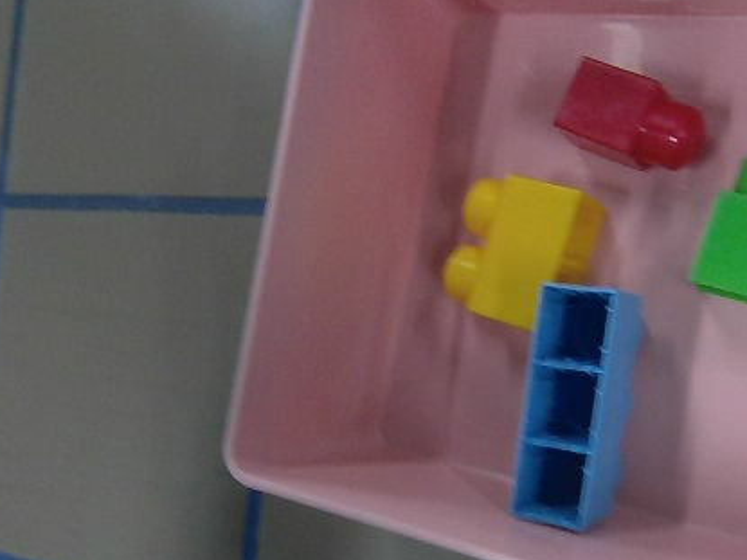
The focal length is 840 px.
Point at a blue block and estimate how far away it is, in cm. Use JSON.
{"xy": [587, 335], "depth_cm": 35.7}
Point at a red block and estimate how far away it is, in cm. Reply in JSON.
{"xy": [620, 114], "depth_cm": 34.8}
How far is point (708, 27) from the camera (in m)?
0.366
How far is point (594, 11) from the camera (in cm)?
38.4
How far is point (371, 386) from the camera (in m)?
0.419
